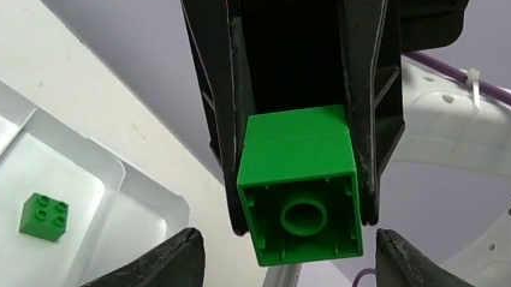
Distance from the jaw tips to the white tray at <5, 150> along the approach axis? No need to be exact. Roughly 22 cm
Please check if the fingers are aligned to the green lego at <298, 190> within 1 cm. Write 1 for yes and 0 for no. 0
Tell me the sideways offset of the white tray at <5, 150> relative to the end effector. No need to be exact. Left: 27 cm
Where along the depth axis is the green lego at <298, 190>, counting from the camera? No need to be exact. Roughly 13 cm
